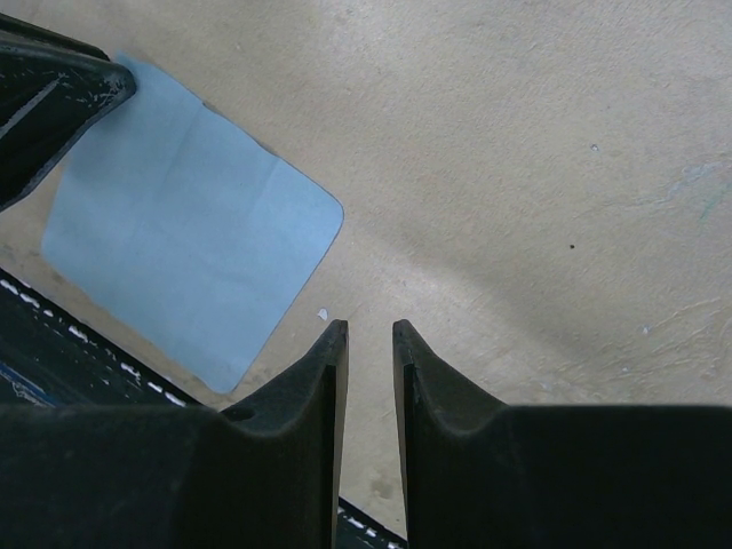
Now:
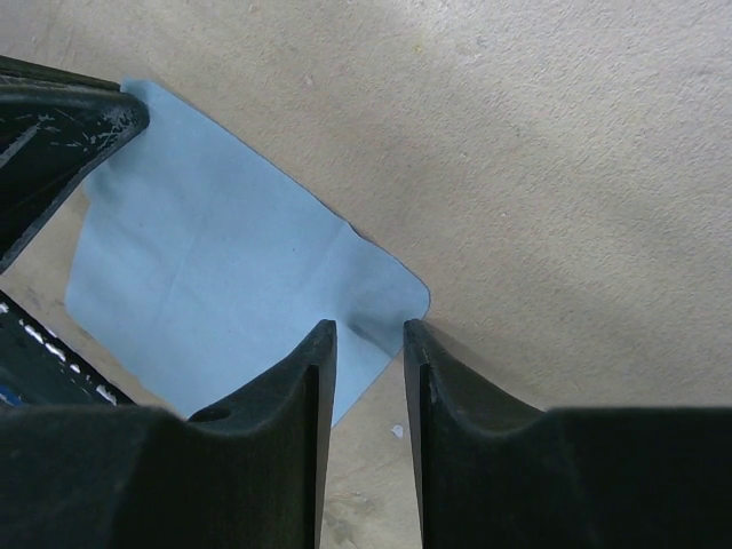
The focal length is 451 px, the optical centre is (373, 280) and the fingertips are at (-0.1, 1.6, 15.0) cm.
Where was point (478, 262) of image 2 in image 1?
[365, 166]
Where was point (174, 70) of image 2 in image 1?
[136, 44]
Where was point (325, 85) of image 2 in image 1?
[249, 48]
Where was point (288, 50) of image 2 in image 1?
[222, 25]
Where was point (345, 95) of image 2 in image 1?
[264, 55]
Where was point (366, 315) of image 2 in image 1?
[296, 228]
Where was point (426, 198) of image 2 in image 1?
[325, 123]
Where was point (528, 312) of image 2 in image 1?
[402, 199]
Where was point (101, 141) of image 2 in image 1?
[101, 100]
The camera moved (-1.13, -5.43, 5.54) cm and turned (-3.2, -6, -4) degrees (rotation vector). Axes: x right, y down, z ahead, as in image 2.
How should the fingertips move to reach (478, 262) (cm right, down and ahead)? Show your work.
Match in image 1: (365, 166)
Lens distortion: small
Without the rotation = (365, 166) rotated by (3.2, 6, 4) degrees = (422, 140)
Disparity in y = 140 - 262 = -122 px
Pixels from centre = 140 - 280 = -140 px
Depth = (focal length · move down - pixels from centre · move ahead) / disparity = (451 · (-5.43) - (-140) · 5.54) / (-122) = (-2448.93 - (-775.6)) / (-122) = -1673.33 / (-122) = 13.7 cm
Right of the camera = (x - centre x) · depth / focal length = (478 - 373) · 13.7 / 451 = 3.2 cm
Down from the camera = (y - centre y) · depth / focal length = (262 - 280) · 13.7 / 451 = -0.5 cm
Offset = (right, down, depth) - fingertips = (3.2, -0.5, 13.7) - (-0.1, 1.6, 15.0) = (3.3, -2.1, -1.3) cm
Would the fingertips close on that exact spot? no
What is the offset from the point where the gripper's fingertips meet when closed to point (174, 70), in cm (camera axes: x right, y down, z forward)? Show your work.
Match in image 1: (136, 44)
Lens distortion: small
Without the rotation = (136, 44) rotated by (3.2, 6, 4) degrees = (204, 9)
Disparity in y = 9 - 70 = -61 px
Pixels from centre = 9 - 280 = -271 px
Depth = (focal length · move down - pixels from centre · move ahead) / disparity = (451 · (-5.43) - (-271) · 5.54) / (-61) = (-2448.93 - (-1501.34)) / (-61) = -947.59 / (-61) = 15.5 cm
Right of the camera ≈ -7.0 cm
Down from the camera ≈ -7.4 cm
Offset = (right, down, depth) - fingertips = (-7.0, -7.4, 15.5) - (-0.1, 1.6, 15.0) = (-6.9, -9.0, 0.5) cm
Would the fingertips close on that exact spot? no
